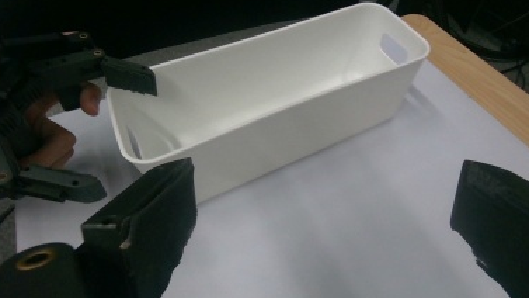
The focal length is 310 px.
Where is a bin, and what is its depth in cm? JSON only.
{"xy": [275, 110], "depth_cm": 23.4}
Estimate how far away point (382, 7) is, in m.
0.312
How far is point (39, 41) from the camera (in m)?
0.217
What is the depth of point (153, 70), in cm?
25.8
